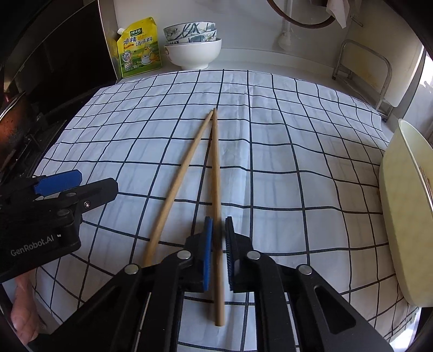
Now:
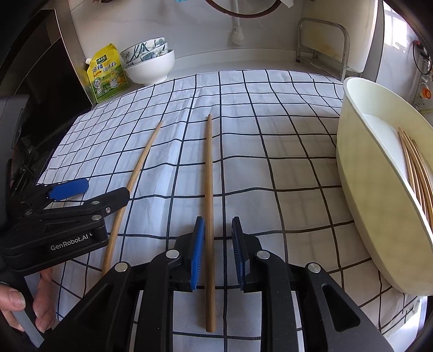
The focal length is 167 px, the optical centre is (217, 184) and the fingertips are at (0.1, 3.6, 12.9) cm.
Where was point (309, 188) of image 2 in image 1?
[352, 211]
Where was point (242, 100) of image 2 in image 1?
[299, 111]
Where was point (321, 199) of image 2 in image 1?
[364, 223]
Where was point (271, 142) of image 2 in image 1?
[332, 163]
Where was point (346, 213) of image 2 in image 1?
[383, 237]
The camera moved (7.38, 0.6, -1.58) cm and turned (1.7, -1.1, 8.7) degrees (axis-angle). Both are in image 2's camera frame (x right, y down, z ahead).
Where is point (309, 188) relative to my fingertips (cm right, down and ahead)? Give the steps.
In image 1: (352, 211)
Lens distortion: too large to triangulate
Estimated depth ≈ 13.6 cm
Right of the camera ≈ 8.4 cm
Down from the camera ≈ 0.3 cm
From the fingertips = (right, down, depth) - fingertips = (8.4, 0.3, 13.6) - (0.1, 3.6, 12.9) = (8.3, -3.3, 0.7) cm
Between the fingers? no
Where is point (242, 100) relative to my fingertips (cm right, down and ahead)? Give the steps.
In image 1: (299, 111)
Lens distortion: too large to triangulate
Estimated depth ≈ 23.4 cm
Right of the camera ≈ 3.9 cm
Down from the camera ≈ -13.1 cm
From the fingertips = (right, down, depth) - fingertips = (3.9, -13.1, 23.4) - (0.1, 3.6, 12.9) = (3.8, -16.7, 10.5) cm
Between the fingers? no
